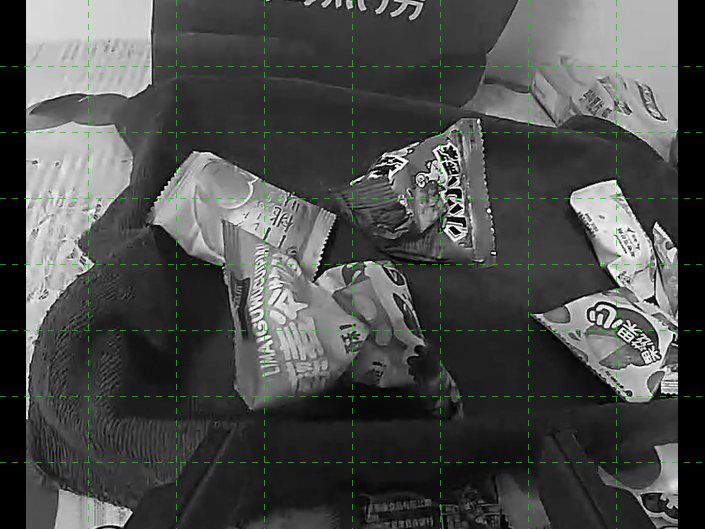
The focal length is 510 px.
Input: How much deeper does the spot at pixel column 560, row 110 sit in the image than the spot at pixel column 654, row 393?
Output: about 21.9cm
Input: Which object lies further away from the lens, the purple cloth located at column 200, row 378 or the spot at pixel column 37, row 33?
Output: the spot at pixel column 37, row 33
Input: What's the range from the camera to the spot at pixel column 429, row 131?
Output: about 29.8cm
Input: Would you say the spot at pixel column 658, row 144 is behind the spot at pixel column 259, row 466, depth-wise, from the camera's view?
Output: yes
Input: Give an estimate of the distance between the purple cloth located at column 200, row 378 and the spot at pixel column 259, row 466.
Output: about 5.3cm
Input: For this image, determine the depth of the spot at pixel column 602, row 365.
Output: about 20.8cm
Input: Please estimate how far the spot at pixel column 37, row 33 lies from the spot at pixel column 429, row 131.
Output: about 33.7cm
